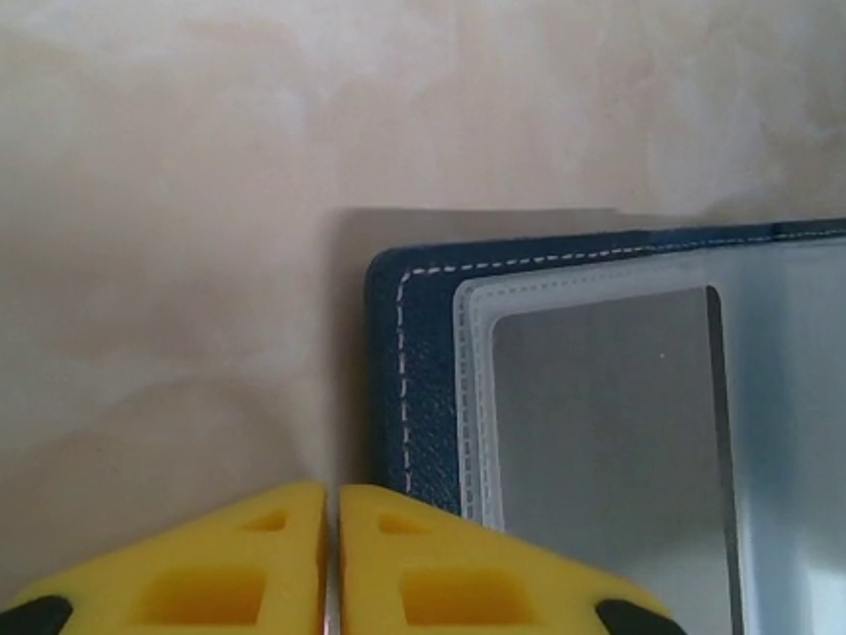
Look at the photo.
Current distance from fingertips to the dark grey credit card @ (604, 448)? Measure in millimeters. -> 46mm
